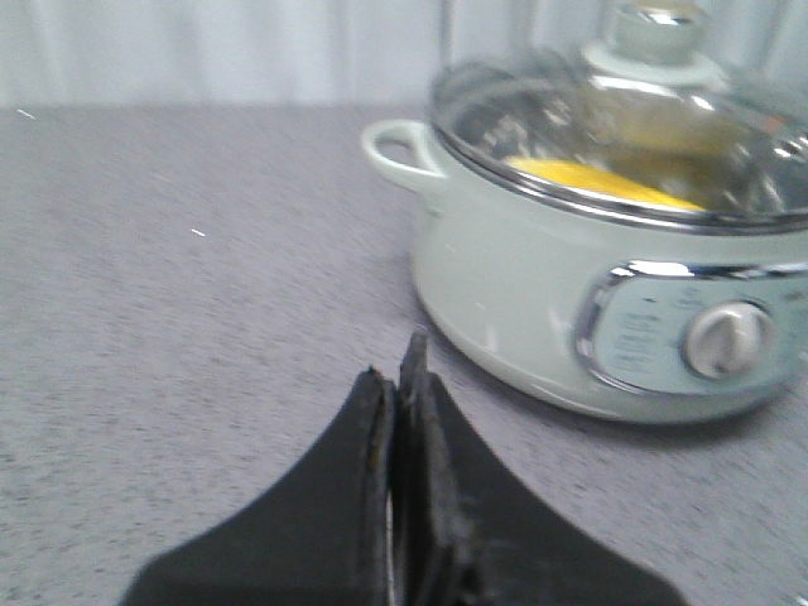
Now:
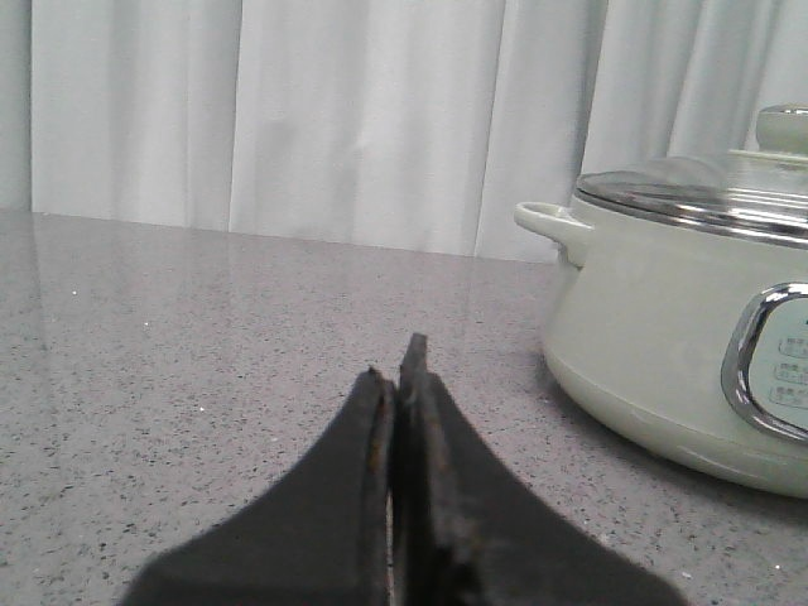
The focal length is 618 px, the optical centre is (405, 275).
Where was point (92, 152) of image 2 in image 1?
out of view
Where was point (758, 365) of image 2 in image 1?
[600, 335]
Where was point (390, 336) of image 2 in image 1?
[263, 259]
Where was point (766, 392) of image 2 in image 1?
[609, 358]
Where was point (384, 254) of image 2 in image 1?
[251, 118]
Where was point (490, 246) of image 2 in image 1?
[368, 89]
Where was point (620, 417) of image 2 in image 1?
[484, 362]
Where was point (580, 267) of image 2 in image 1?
[437, 215]
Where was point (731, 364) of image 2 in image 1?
[578, 332]
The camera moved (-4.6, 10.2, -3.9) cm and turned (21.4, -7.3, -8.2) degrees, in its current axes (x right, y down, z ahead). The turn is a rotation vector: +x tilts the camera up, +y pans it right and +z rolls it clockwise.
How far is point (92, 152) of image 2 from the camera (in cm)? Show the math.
Same point in image 1: out of view, so can't triangulate
Depth by eye ≈ 76.3 cm
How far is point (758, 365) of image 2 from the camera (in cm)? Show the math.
Same point in image 1: (600, 335)
Lens distortion: small
With the camera's turn undone = (600, 335) rotated by (-21.4, 7.3, 8.2) degrees = (692, 640)
Disparity in y = 640 − 365 = 275 px
Pixels from centre = 640 − 275 = 365 px
Depth = (focal length × move down − pixels from centre × move ahead) / disparity = (618 × 10.2 − 365 × (-3.9)) / 275 = (6303.6 − (-1423.5)) / 275 = 7727.1 / 275 = 28.1 cm
